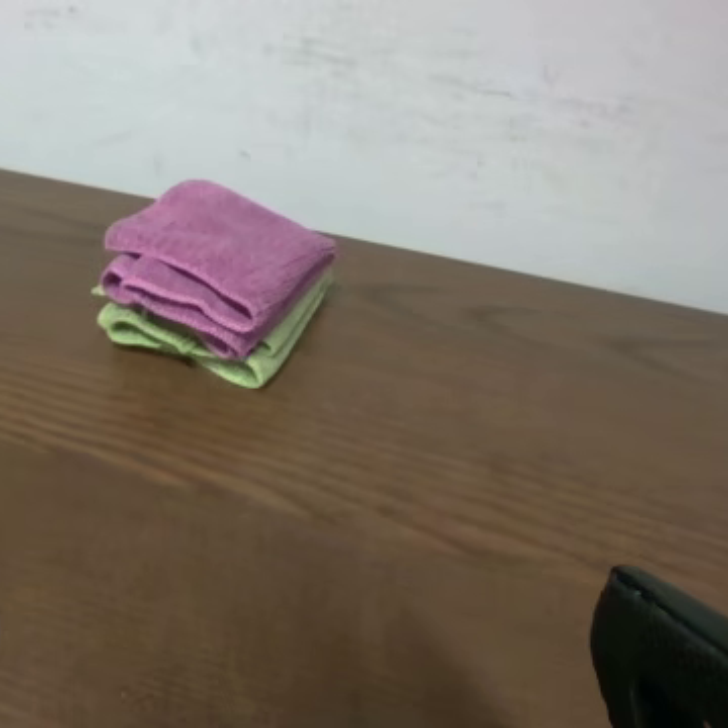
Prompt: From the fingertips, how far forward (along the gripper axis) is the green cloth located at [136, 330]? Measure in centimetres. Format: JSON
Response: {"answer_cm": 30.9}

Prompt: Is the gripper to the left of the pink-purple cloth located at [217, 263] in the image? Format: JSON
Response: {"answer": false}

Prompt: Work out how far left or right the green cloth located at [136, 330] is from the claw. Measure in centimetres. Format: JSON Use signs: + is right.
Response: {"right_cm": -9.6}

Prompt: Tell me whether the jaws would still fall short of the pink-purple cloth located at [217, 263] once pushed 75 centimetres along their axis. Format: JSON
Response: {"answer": false}

